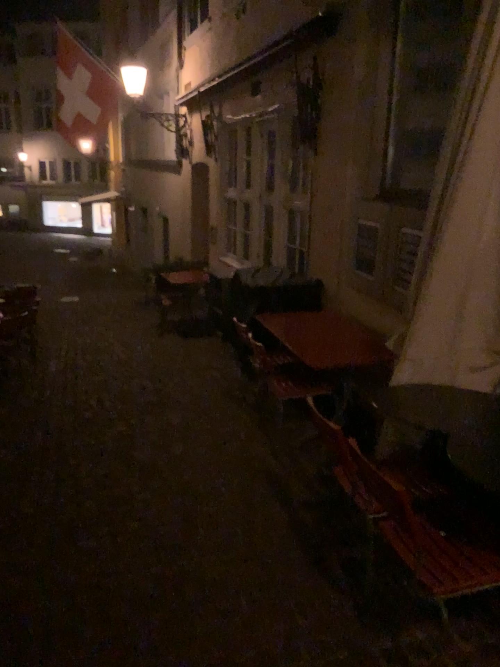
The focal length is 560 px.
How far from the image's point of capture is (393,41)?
4180 millimetres

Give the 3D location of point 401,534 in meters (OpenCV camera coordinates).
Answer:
(0.54, 0.74, 1.98)

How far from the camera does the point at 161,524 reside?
9.53ft

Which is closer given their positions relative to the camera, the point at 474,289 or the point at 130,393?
the point at 474,289

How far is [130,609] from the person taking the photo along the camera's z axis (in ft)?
7.43

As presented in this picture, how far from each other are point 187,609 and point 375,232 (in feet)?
9.90

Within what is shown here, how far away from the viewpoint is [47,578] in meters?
2.48

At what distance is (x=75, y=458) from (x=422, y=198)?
294cm

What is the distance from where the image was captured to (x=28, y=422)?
4395 mm

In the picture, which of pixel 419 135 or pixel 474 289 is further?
pixel 419 135

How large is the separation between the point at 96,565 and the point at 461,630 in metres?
1.56

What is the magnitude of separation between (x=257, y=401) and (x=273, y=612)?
2457mm

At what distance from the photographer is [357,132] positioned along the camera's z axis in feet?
15.9

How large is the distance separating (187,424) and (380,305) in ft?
5.67

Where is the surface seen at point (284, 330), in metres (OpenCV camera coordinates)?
(0.27, 0.04, 4.36)

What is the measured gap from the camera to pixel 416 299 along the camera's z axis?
276 cm

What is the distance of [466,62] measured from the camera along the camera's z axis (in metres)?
2.69

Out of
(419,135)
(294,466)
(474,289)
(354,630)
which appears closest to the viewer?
(354,630)

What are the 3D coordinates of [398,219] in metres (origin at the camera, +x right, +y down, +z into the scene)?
(1.07, -0.77, 3.99)

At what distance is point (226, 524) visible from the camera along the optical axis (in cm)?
288

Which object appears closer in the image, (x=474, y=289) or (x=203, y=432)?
(x=474, y=289)

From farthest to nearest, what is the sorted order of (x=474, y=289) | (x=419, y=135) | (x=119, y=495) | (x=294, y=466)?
(x=419, y=135)
(x=294, y=466)
(x=119, y=495)
(x=474, y=289)

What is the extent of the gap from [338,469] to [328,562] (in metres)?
0.53
